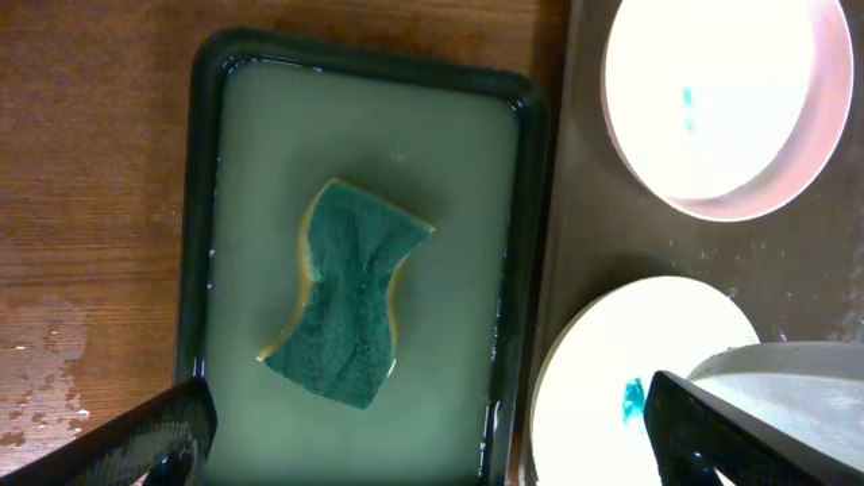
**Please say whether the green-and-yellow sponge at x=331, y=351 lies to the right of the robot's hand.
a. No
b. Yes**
a. No

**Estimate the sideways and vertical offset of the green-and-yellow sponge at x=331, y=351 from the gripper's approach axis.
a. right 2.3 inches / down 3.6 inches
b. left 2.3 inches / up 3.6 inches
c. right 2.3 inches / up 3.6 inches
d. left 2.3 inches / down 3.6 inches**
d. left 2.3 inches / down 3.6 inches

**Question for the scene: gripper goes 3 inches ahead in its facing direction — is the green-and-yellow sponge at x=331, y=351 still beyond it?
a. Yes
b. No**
a. Yes

